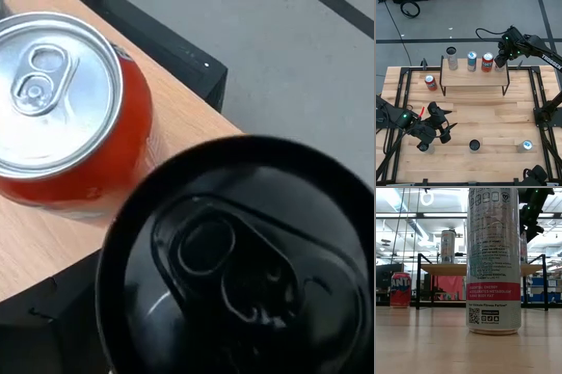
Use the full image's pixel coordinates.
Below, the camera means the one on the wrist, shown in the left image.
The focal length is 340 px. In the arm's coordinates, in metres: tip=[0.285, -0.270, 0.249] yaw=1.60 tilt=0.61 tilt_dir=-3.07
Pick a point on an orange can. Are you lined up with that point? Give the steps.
Orange can: at (50, 104)
Going straight down, the gripper lands at: (223, 261)
Offset right in the image: about -0.056 m
Offset up in the image: about 0.041 m
Image right, in the arm's axes = (cos(yaw), sin(yaw)) = (cos(1.60), sin(1.60)) = (-0.029, 1.000)
Image up, in the arm's axes = (-sin(yaw), cos(yaw)) = (-1.000, -0.029)
Move = offset right * image right + offset up * image up = -0.056 * (-0.029, 1.000) + 0.041 * (-1.000, -0.029) = (-0.039, -0.057) m
New position = tip + move = (0.285, -0.270) + (-0.039, -0.057) = (0.246, -0.327) m
Distance to move = sqrt((-0.039)^2 + (-0.057)^2) = 0.069 m
Lined up (within 0.02 m)? 0.069 >= 0.02, so no
